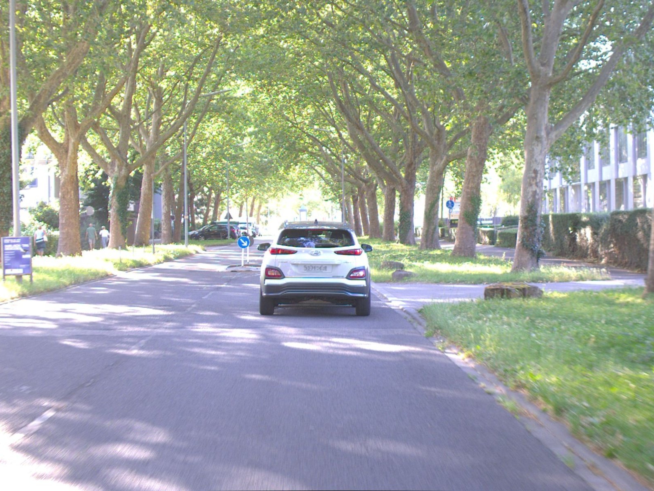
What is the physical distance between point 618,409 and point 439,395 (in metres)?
2.30

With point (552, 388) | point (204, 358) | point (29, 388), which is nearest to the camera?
point (552, 388)

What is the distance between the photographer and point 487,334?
17361 mm

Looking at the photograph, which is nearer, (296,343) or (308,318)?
(296,343)

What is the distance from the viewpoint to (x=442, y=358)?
1603 centimetres

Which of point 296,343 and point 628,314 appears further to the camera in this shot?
point 628,314

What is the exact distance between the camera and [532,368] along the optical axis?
1364cm

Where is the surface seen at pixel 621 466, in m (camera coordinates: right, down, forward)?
(1.86, 1.39, 8.89)

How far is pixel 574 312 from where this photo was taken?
2106 centimetres

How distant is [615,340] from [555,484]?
7.71m

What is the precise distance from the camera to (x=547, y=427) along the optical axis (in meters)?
10.8

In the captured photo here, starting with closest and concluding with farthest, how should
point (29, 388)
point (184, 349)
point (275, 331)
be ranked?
1. point (29, 388)
2. point (184, 349)
3. point (275, 331)

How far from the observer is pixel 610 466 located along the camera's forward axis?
8.91 meters

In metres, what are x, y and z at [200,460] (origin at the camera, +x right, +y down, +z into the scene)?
(-0.81, 1.37, 8.96)

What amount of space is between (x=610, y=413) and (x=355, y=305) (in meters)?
11.9

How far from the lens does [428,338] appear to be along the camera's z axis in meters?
18.6

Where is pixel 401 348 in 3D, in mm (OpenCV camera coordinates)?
(917, 1257, 17205)

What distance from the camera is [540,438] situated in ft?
33.5

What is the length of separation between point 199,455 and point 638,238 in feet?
129

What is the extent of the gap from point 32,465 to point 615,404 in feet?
15.1

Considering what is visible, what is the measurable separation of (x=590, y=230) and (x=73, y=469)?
4969 centimetres

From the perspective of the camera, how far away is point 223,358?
1575 cm

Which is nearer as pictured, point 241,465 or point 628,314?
point 241,465
